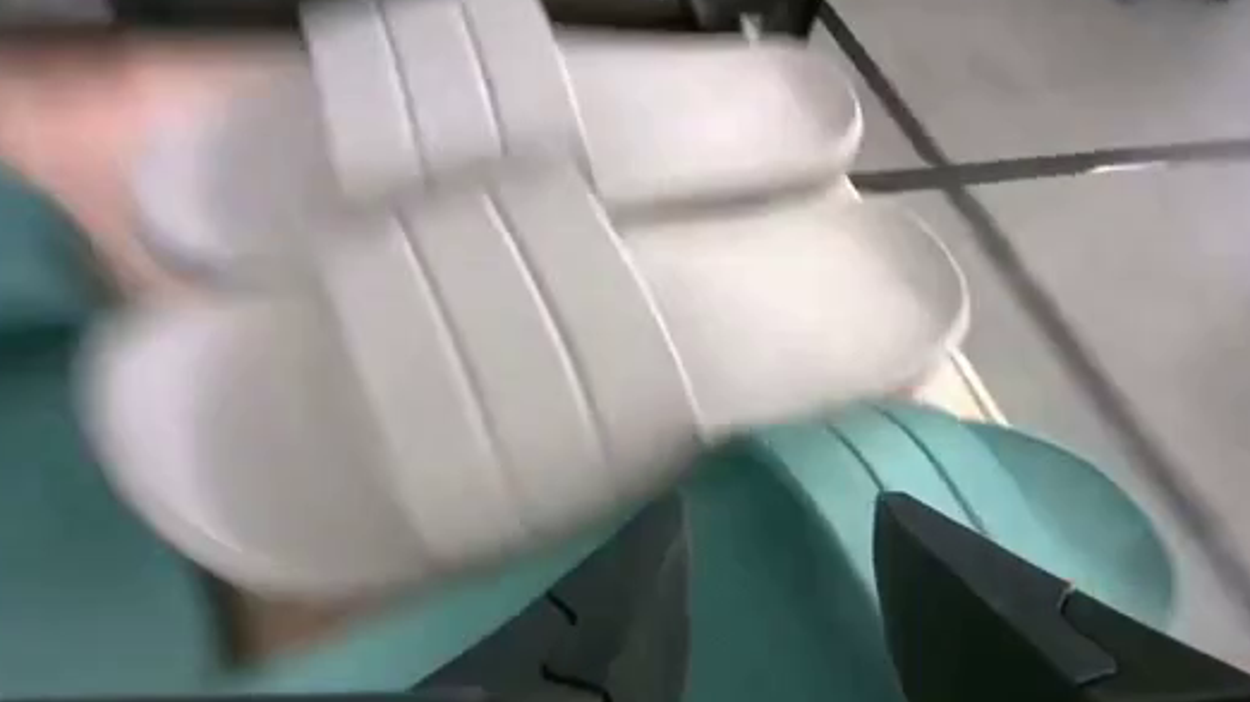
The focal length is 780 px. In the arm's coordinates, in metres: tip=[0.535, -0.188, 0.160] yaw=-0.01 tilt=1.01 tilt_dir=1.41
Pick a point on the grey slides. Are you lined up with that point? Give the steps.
Grey slides: pixel (516, 300)
Where the gripper would land, going straight down: (671, 695)
Error right in the picture ~ -0.051 m
Error up in the picture ~ 0.082 m
Picture right, in the arm's axes = (cos(yaw), sin(yaw)) = (cos(-0.01), sin(-0.01)) = (1.000, -0.010)
Picture up, in the arm's axes = (-sin(yaw), cos(yaw)) = (0.010, 1.000)
Move = error right * picture right + error up * picture up = -0.051 * (1.000, -0.010) + 0.082 * (0.010, 1.000) = (-0.050, 0.083) m
Target = tip + move = (0.535, -0.188) + (-0.050, 0.083) = (0.485, -0.105) m
Distance to move = sqrt((-0.050)**2 + 0.083**2) = 0.097 m
Lined up (within 0.02 m)? 0.097 >= 0.02, so no
